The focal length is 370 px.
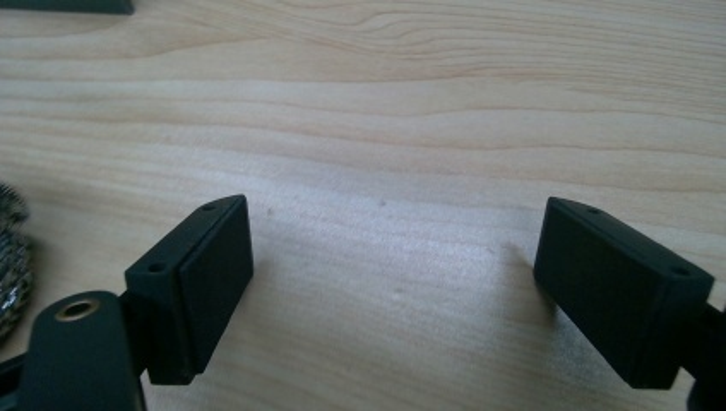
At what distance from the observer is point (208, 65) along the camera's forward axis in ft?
0.455

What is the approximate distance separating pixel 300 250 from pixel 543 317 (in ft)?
0.224

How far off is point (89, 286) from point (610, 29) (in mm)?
205

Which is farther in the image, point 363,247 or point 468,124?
point 468,124

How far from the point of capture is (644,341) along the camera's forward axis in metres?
0.062

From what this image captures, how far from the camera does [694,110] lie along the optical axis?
5.18 inches

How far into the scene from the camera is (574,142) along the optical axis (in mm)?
124

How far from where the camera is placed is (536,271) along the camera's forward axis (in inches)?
4.04

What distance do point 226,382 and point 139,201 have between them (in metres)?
0.061

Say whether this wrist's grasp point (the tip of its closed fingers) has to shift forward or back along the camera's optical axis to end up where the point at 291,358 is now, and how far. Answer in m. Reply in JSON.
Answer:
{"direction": "back", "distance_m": 0.019}

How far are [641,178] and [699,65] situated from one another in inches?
2.53

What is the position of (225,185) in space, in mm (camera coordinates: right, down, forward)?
(-43, -6, 115)

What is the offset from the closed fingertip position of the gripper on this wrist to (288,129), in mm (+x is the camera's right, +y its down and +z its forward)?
(-34, -32, 13)

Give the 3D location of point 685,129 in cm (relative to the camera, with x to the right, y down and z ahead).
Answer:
(11.2, -2.6, 12.8)

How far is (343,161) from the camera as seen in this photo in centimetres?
12.0

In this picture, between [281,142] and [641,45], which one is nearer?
[281,142]

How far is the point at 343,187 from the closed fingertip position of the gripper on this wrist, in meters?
0.019

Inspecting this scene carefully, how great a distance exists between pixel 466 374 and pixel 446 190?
5.2 cm

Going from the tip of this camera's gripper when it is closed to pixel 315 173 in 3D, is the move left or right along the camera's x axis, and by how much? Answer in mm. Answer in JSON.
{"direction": "left", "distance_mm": 23}

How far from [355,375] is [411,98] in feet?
0.301

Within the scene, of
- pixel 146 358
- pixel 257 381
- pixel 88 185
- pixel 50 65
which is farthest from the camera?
pixel 50 65

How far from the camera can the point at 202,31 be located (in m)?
0.148

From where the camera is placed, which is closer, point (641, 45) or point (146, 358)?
point (146, 358)

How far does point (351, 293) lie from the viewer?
10.1 cm

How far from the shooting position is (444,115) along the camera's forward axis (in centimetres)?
12.9

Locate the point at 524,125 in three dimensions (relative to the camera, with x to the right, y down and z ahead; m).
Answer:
(0.056, -0.027, 0.128)

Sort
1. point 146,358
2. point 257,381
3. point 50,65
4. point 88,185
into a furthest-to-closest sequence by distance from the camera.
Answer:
1. point 50,65
2. point 88,185
3. point 257,381
4. point 146,358
